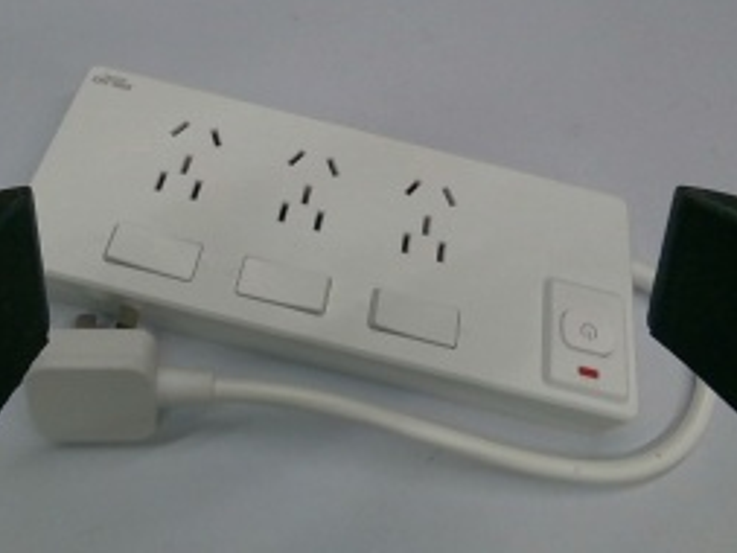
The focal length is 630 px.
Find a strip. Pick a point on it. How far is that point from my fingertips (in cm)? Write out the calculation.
Where the fingertips would meet: at (360, 246), depth ≈ 11.4 cm
Strip: at (345, 240), depth ≈ 21.9 cm
Ahead = object depth - fingertip depth = 21.9 - 11.4 = 10.5 cm
Right of the fingertips ≈ 0.4 cm
Down from the fingertips ≈ 0.5 cm
Total distance = √(ahead² + right² + down²) = √(10.5² + 0.4² + 0.5²) = 10.5 cm
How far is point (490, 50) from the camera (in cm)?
30.6
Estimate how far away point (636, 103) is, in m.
0.301
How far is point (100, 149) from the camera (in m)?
0.225
